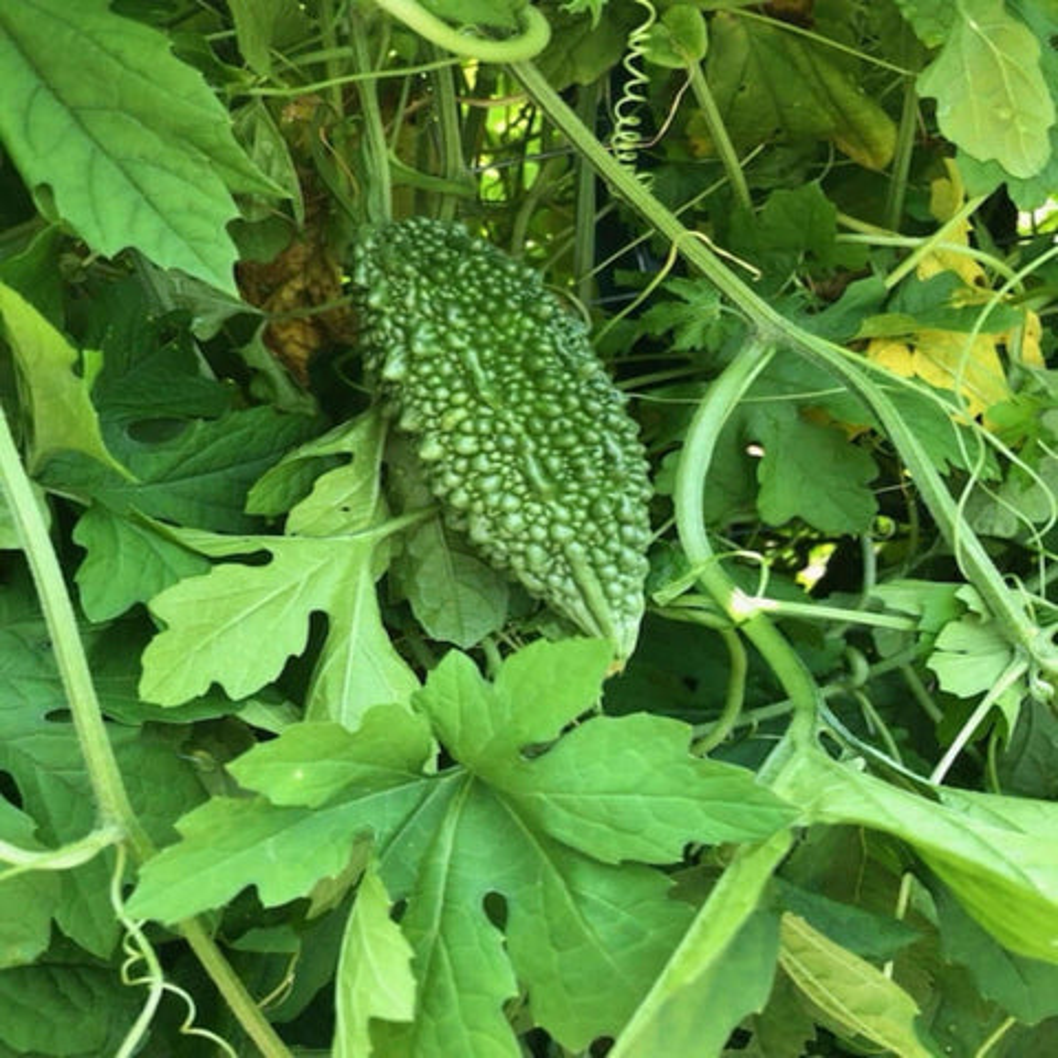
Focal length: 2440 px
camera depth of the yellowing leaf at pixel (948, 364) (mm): 946
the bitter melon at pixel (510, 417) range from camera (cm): 84.4
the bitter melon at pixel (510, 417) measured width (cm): 7.0
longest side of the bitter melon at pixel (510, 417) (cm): 16.8
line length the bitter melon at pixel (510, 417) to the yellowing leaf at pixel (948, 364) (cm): 19.9
